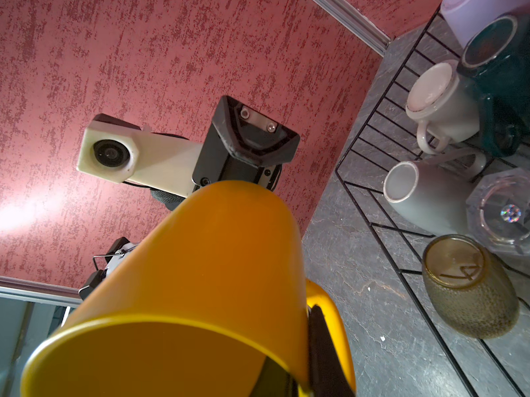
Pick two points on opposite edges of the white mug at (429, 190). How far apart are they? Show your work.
True size ≈ 8.6 cm
Edge pixels: (420, 227), (439, 155)
Apparent size = sqrt((439 - 420)^2 + (227 - 155)^2) = 74 px
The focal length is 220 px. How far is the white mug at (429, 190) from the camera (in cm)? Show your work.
Depth = focal length * true size / apparent size = 220 * 8.6 / 74 = 25.6 cm
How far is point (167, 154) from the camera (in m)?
0.18
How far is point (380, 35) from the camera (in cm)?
68.6
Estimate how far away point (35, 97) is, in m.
0.53
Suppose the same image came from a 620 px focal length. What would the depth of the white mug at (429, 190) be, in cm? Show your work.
Depth = focal length * true size / apparent size = 620 * 8.6 / 74 = 72.1 cm
